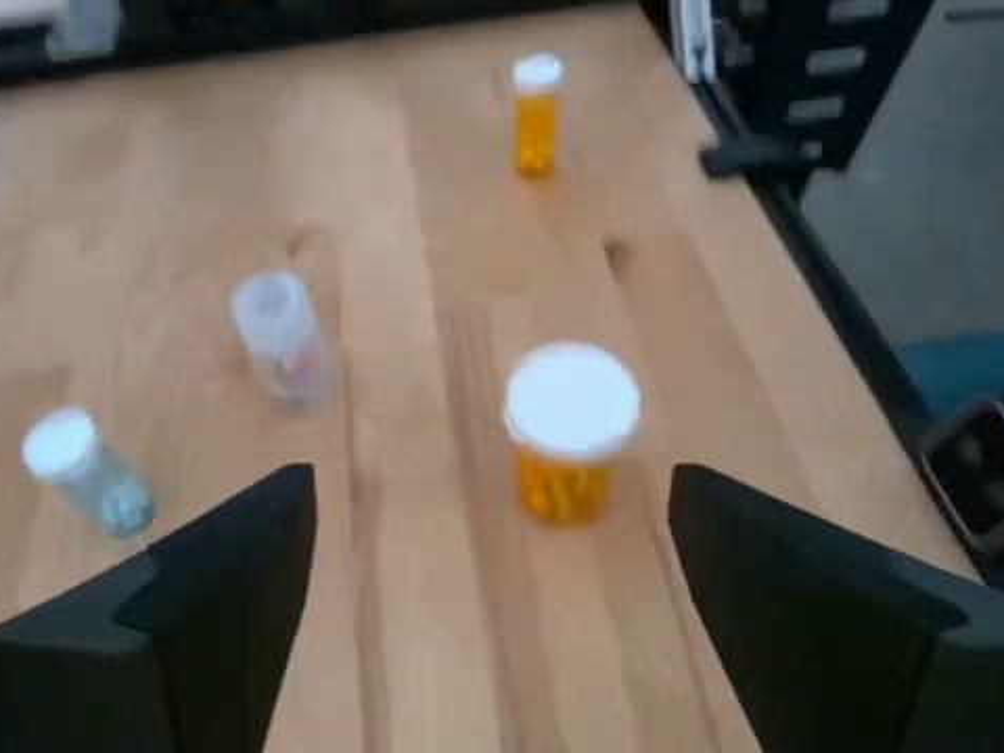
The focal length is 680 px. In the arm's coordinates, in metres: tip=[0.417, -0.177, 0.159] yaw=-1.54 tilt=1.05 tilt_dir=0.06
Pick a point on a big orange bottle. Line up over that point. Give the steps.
Big orange bottle: pixel (569, 427)
Where the gripper would land: (480, 735)
Offset right in the image: about 0.033 m
Offset up in the image: about 0.077 m
Image right, in the arm's axes = (cos(yaw), sin(yaw)) = (cos(-1.54), sin(-1.54)) = (0.031, -1.000)
Image up, in the arm's axes = (-sin(yaw), cos(yaw)) = (1.000, 0.031)
Move = offset right * image right + offset up * image up = 0.033 * (0.031, -1.000) + 0.077 * (1.000, 0.031) = (0.078, -0.031) m
Goal = tip + move = (0.417, -0.177) + (0.078, -0.031) = (0.495, -0.208) m
Distance to move = sqrt(0.078^2 + (-0.031)^2) = 0.084 m
Lined up before the move (within 0.02 m)? 0.084 >= 0.02, so no
